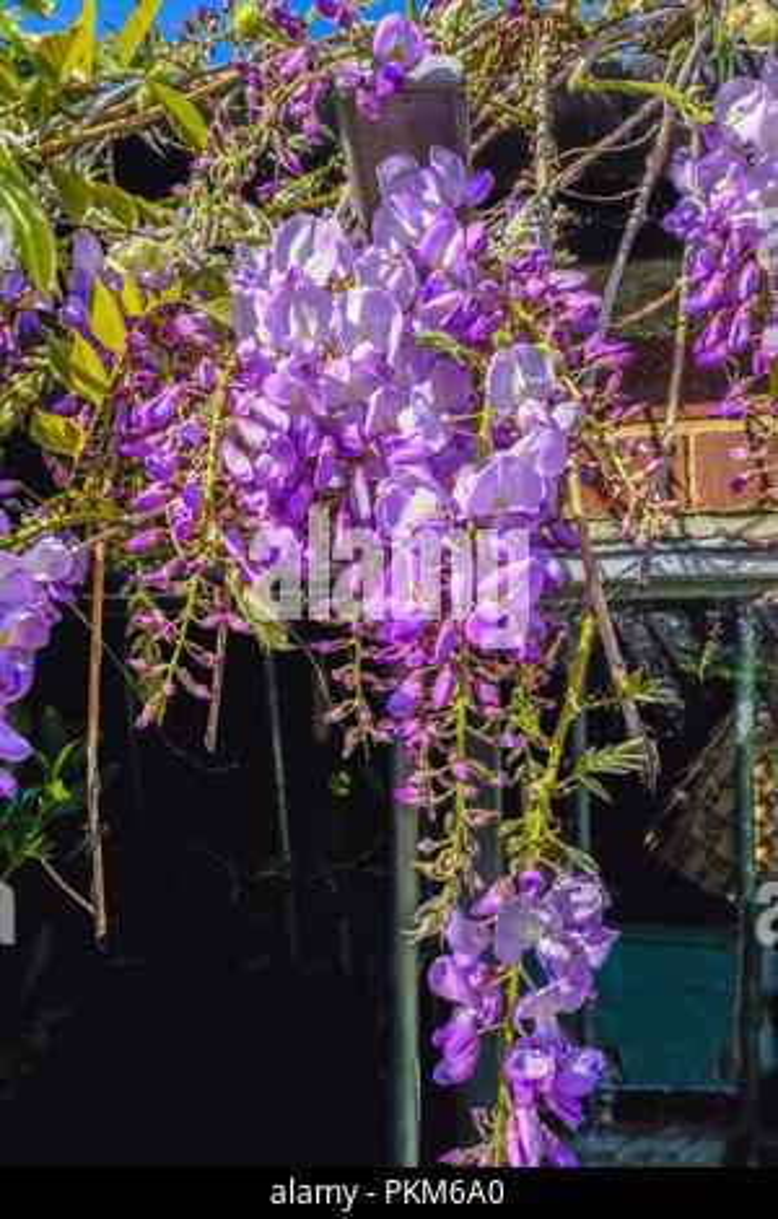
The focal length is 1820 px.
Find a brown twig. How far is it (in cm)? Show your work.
Location: (92, 750)
Opposite edges: (97, 942), (102, 543)
Size in the image = sqrt((102 - 97)^2 + (942 - 543)^2) = 399 px
True size: about 25.1 cm
Distance from the camera = focal length * true size / size in the image = 1820 * 25.1 / 399 = 114.5 cm
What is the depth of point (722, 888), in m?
1.64
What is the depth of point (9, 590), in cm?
101.4
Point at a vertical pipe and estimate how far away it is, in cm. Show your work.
Location: (366, 149)
Opposite edges: (405, 1160), (429, 55)
Size in the image = sqrt((429 - 405)^2 + (1160 - 55)^2) = 1105 px
True size: about 69.6 cm
Distance from the camera = focal length * true size / size in the image = 1820 * 69.6 / 1105 = 114.6 cm
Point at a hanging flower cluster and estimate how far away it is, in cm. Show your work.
Location: (525, 1010)
Opposite edges: (512, 1165), (535, 870)
Size in the image = sqrt((535 - 512)^2 + (1165 - 870)^2) = 296 px
True size: about 18.3 cm
Distance from the camera = focal length * true size / size in the image = 1820 * 18.3 / 296 = 112.5 cm
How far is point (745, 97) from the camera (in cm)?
111.7
